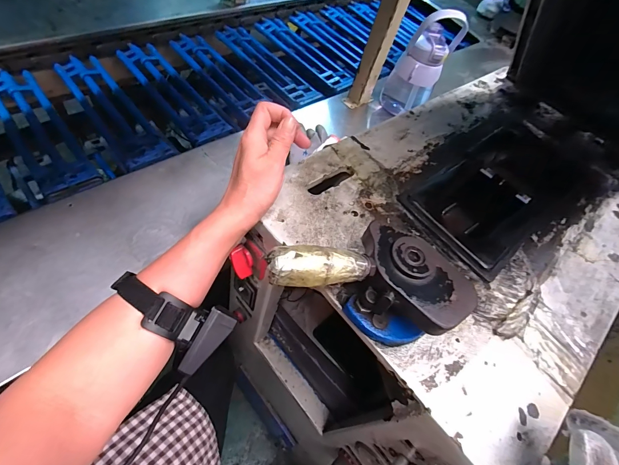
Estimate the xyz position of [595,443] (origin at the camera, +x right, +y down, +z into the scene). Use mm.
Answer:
(206, 153, 243)

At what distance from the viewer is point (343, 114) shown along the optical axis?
0.812 meters

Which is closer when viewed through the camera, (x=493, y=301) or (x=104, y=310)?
(x=104, y=310)

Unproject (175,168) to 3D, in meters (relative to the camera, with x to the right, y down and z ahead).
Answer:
(-0.245, -0.116, 0.588)

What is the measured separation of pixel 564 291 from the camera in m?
0.417

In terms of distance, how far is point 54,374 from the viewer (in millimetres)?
250

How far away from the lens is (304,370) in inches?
24.60

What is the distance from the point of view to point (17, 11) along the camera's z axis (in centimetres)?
74.4

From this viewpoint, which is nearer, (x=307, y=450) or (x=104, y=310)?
(x=104, y=310)

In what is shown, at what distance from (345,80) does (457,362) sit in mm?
816

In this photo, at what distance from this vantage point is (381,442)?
40.5cm

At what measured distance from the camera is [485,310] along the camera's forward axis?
1.221 ft

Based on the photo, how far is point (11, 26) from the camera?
2.349 feet

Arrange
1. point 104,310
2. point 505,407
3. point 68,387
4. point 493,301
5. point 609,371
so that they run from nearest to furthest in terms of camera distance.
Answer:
point 68,387
point 104,310
point 505,407
point 493,301
point 609,371

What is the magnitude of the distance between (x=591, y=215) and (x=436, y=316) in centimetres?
42.3

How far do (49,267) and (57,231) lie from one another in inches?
2.43

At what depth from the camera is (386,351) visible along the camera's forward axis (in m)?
0.316

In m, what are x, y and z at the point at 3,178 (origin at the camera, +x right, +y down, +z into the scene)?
(-0.750, -0.133, 0.767)

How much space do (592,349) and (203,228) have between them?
44.3cm

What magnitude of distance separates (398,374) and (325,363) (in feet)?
1.068

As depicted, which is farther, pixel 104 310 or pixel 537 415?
pixel 537 415

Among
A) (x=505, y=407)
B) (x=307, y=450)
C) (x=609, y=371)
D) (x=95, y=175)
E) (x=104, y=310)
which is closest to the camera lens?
(x=104, y=310)

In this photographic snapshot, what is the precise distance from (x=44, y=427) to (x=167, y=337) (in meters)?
0.102
